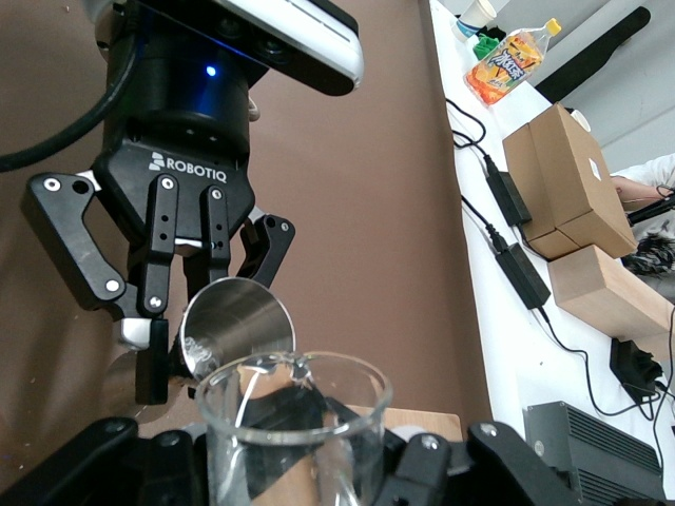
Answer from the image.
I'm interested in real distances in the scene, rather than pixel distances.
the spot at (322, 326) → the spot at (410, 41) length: 68.6 centimetres
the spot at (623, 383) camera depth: 78.1 centimetres
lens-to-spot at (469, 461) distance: 10.3 centimetres
